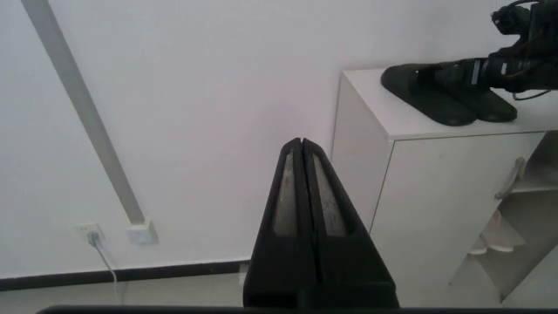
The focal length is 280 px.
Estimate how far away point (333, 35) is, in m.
0.576
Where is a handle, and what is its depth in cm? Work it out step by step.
Location: (518, 173)
Edges: (500, 199), (524, 159)
Apparent size = sqrt((524 - 500)**2 + (199 - 159)**2) = 47 px
True size ~ 8.0 cm
Distance from the camera = focal length * true size / apparent size = 280 * 8.0 / 47 = 47.7 cm
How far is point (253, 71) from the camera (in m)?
0.600
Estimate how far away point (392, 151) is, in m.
0.405
